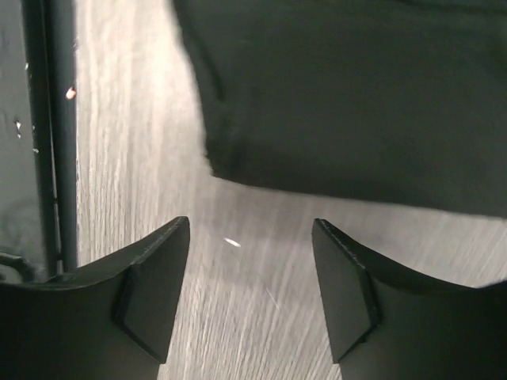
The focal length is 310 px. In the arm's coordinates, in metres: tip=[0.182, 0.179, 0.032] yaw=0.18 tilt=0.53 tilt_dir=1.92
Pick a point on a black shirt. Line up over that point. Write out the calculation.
Black shirt: pixel (341, 103)
Spot straight below the gripper: (253, 209)
Error right in the image ≈ 0.041 m
Error up in the image ≈ 0.057 m
Image right, in the arm's axes = (cos(yaw), sin(yaw)) = (cos(0.18), sin(0.18)) = (0.984, 0.179)
Image up, in the arm's axes = (-sin(yaw), cos(yaw)) = (-0.179, 0.984)
Move = error right * image right + error up * image up = 0.041 * (0.984, 0.179) + 0.057 * (-0.179, 0.984) = (0.030, 0.063) m
New position = tip + move = (0.182, 0.179) + (0.030, 0.063) = (0.212, 0.242) m
Distance to move = sqrt(0.030^2 + 0.063^2) = 0.070 m
Lined up before moving (within 0.02 m)? 0.070 >= 0.02, so no
